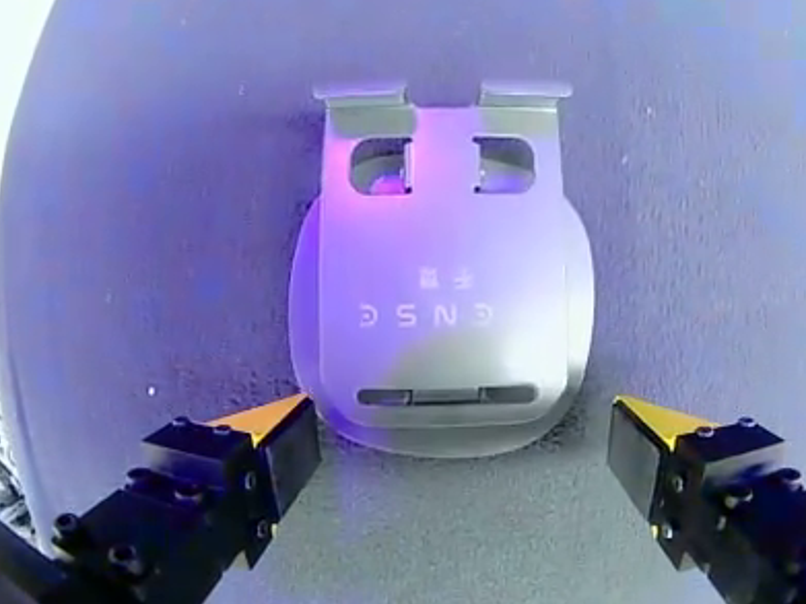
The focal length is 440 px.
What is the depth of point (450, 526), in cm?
11.0
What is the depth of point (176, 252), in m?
0.112
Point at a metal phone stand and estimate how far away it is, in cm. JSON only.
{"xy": [442, 291], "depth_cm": 9.8}
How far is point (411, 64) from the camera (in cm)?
12.3
